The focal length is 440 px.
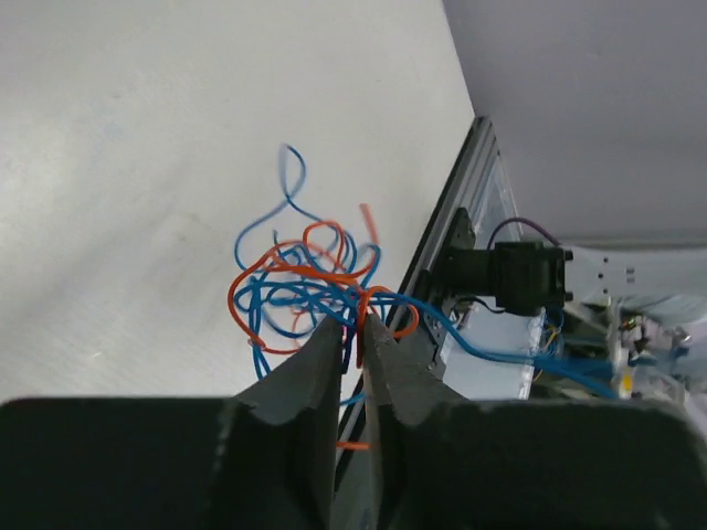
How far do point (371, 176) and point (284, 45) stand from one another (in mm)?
150

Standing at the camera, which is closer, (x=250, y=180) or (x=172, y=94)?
(x=172, y=94)

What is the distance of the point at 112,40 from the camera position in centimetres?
22.9

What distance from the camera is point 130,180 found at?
240 mm

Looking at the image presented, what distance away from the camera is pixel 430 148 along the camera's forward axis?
0.55m

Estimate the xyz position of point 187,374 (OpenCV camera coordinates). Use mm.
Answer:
(-107, 65, 272)

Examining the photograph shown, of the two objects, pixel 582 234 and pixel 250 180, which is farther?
pixel 582 234

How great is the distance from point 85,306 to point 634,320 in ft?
11.22

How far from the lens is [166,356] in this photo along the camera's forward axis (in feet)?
0.85

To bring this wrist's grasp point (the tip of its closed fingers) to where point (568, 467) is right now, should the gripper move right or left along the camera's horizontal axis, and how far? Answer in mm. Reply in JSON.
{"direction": "right", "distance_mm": 17}

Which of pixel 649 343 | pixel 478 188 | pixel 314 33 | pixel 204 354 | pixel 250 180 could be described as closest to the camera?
pixel 204 354

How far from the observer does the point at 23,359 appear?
0.659ft

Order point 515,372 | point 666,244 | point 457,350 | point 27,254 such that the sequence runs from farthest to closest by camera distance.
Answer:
point 515,372, point 666,244, point 457,350, point 27,254

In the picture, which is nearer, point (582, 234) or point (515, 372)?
point (582, 234)

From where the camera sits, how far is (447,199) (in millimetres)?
599

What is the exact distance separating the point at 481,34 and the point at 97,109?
0.58 metres

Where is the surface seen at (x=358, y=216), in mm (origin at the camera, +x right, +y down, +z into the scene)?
(2, -54, 424)

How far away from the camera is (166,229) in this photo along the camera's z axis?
0.848 ft

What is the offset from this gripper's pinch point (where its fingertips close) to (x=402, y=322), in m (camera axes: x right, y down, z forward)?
(0.055, 0.041, 0.347)

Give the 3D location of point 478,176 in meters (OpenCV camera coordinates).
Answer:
(0.196, -0.153, 0.691)

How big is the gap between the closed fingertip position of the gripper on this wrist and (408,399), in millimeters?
74

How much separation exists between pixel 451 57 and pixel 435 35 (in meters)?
0.05

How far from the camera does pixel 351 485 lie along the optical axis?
1.377 feet

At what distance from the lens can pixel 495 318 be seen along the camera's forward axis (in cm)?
77.6

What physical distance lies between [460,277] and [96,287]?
0.43m

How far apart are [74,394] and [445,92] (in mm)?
547

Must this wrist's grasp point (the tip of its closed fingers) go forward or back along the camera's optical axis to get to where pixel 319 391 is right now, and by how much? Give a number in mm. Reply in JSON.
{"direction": "back", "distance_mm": 68}
